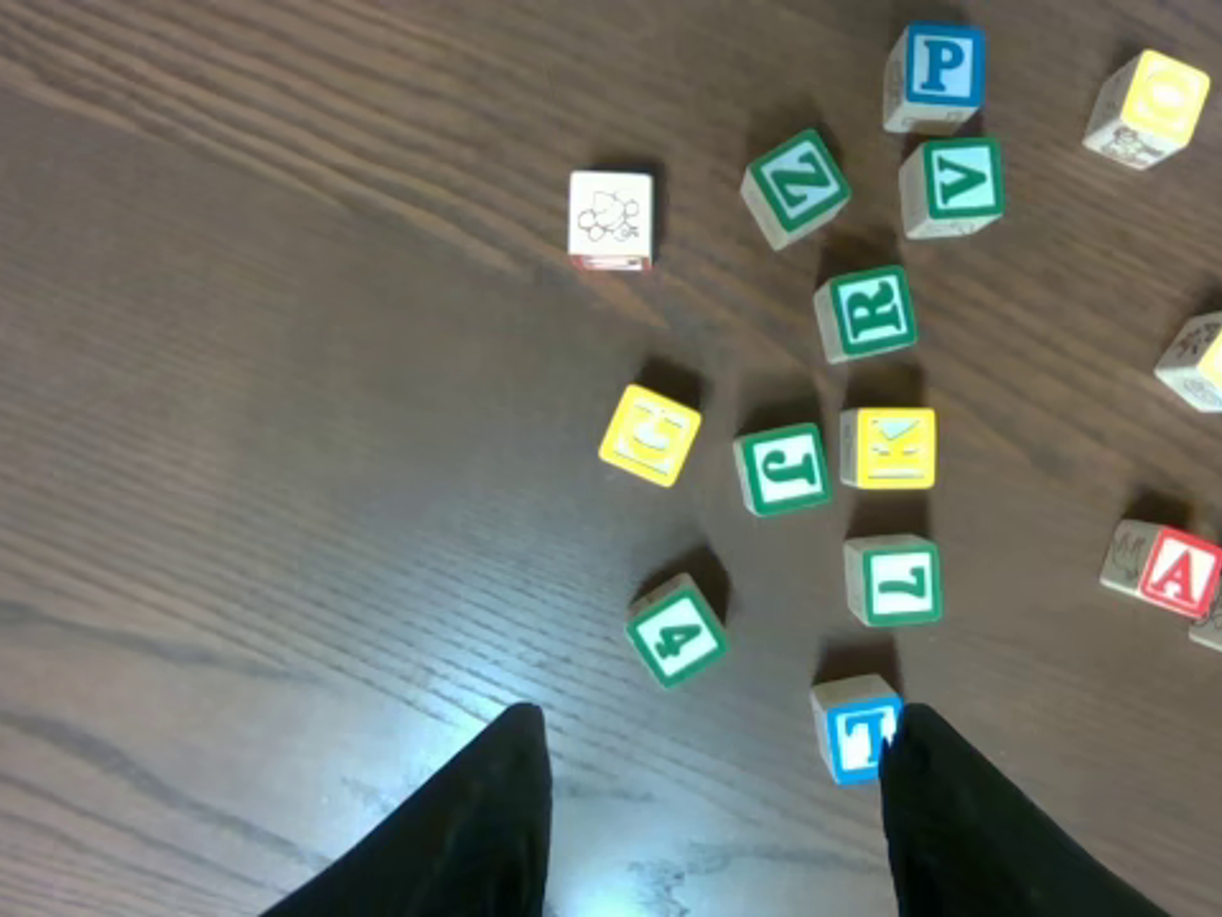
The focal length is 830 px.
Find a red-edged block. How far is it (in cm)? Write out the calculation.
Location: (1182, 561)
Opposite edges: (1169, 607), (1196, 539)
Apparent size = sqrt((1196 - 1169)**2 + (607 - 539)**2) = 73 px
Physical size ~ 2.9 cm
Distance = focal length * physical size / apparent size = 830 * 2.9 / 73 = 33.0 cm
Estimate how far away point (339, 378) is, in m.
0.327
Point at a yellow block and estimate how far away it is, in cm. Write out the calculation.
Location: (645, 441)
Opposite edges: (611, 419), (686, 451)
Apparent size = sqrt((686 - 611)**2 + (451 - 419)**2) = 82 px
Physical size ~ 3.0 cm
Distance = focal length * physical size / apparent size = 830 * 3.0 / 82 = 30.4 cm
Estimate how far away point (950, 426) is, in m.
0.345
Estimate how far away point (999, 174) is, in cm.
31.2
